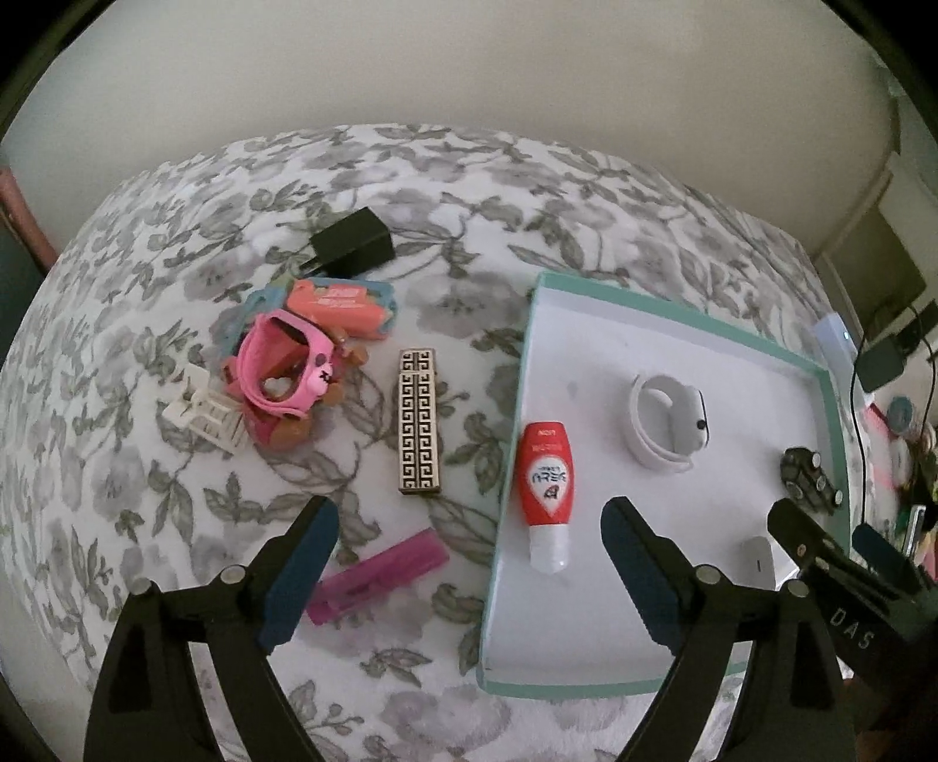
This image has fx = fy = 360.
Operator: Determine whether the patterned bar is wider than 3.1 centimetres. (yes/no)
Robot: No
Operator: Figure out whether the patterned bar or the floral bedspread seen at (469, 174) is nearer the camera.
Robot: The patterned bar
Operator: How far back from the lens is the black adapter?
Robot: 22.4 centimetres
Operator: please estimate depth for the magenta lighter
Robot: 16.1 centimetres
